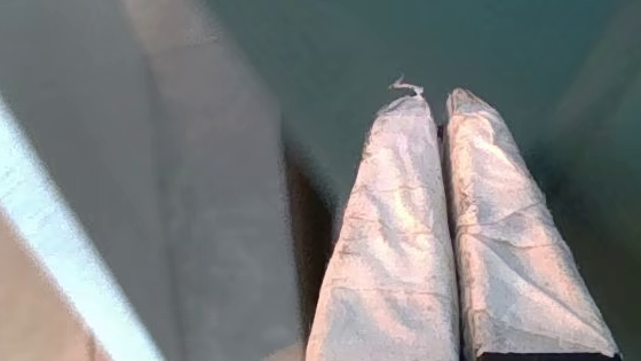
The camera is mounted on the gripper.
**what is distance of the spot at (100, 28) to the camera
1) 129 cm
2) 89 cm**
2) 89 cm

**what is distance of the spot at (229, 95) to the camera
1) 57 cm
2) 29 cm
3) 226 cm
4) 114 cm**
4) 114 cm

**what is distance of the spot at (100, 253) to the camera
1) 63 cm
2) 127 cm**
1) 63 cm

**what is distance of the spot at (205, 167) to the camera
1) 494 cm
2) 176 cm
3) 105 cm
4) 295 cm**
3) 105 cm

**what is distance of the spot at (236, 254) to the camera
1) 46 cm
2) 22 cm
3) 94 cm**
3) 94 cm

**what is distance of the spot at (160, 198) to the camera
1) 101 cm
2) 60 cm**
1) 101 cm

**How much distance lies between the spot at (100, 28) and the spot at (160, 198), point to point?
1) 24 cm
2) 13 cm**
1) 24 cm

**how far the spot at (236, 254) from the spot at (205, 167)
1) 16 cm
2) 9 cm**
1) 16 cm

